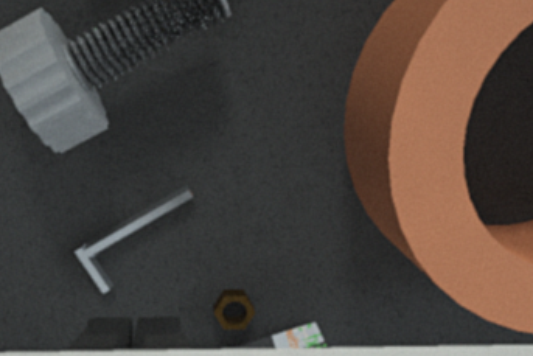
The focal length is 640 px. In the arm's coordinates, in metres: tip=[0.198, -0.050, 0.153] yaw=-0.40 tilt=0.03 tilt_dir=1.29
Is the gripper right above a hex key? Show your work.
Hex key: at (123, 232)
Going straight down, the gripper lands at: (150, 229)
Offset right in the picture ~ -0.009 m
Offset up in the picture ~ 0.001 m
Picture right, in the arm's axes = (cos(yaw), sin(yaw)) = (cos(-0.40), sin(-0.40)) = (0.921, -0.389)
Picture up, in the arm's axes = (-sin(yaw), cos(yaw)) = (0.389, 0.921)
Move = offset right * picture right + offset up * picture up = -0.009 * (0.921, -0.389) + 0.001 * (0.389, 0.921) = (-0.008, 0.004) m
Target = tip + move = (0.198, -0.050) + (-0.008, 0.004) = (0.190, -0.046) m
Length of the move = sqrt((-0.008)**2 + 0.004**2) = 0.009 m
Lined up (within 0.02 m)? 0.009 < 0.02, so yes
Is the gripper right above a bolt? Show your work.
Bolt: at (78, 67)
Going straight down, the gripper lands at: (150, 229)
Offset right in the picture ~ -0.018 m
Offset up in the picture ~ 0.056 m
Picture right, in the arm's axes = (cos(yaw), sin(yaw)) = (cos(-0.40), sin(-0.40)) = (0.921, -0.389)
Picture up, in the arm's axes = (-sin(yaw), cos(yaw)) = (0.389, 0.921)
Move = offset right * picture right + offset up * picture up = -0.018 * (0.921, -0.389) + 0.056 * (0.389, 0.921) = (0.005, 0.059) m
Target = tip + move = (0.198, -0.050) + (0.005, 0.059) = (0.203, 0.009) m
Length of the move = sqrt(0.005**2 + 0.059**2) = 0.059 m
Lined up (within 0.02 m)? 0.059 >= 0.02, so no
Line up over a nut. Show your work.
Nut: at (240, 319)
Going straight down, the gripper lands at: (150, 229)
Offset right in the picture ~ 0.031 m
Offset up in the picture ~ -0.032 m
Picture right, in the arm's axes = (cos(yaw), sin(yaw)) = (cos(-0.40), sin(-0.40)) = (0.921, -0.389)
Picture up, in the arm's axes = (-sin(yaw), cos(yaw)) = (0.389, 0.921)
Move = offset right * picture right + offset up * picture up = 0.031 * (0.921, -0.389) + (-0.032) * (0.389, 0.921) = (0.016, -0.042) m
Target = tip + move = (0.198, -0.050) + (0.016, -0.042) = (0.214, -0.092) m
Length of the move = sqrt(0.016**2 + (-0.042)**2) = 0.045 m
Lined up before the move (within 0.02 m)? 0.045 >= 0.02, so no
